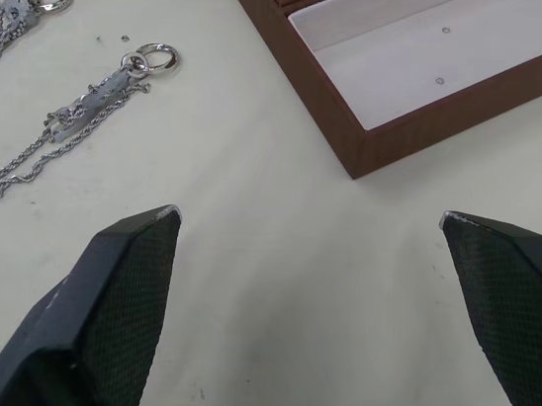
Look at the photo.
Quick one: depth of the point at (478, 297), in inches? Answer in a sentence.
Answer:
Seen from the camera, the point at (478, 297) lies at a depth of 3.4 in.
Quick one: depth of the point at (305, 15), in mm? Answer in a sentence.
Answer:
Along the camera's viewing axis, the point at (305, 15) is 144 mm out.
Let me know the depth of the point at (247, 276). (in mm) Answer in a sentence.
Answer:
The camera is separated from the point at (247, 276) by 130 mm.
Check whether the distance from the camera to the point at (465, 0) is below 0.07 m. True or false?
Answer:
false
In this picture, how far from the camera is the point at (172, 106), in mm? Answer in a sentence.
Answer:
The range from the camera to the point at (172, 106) is 163 mm.
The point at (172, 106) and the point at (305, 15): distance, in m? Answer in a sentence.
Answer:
The distance from the point at (172, 106) to the point at (305, 15) is 0.065 m.
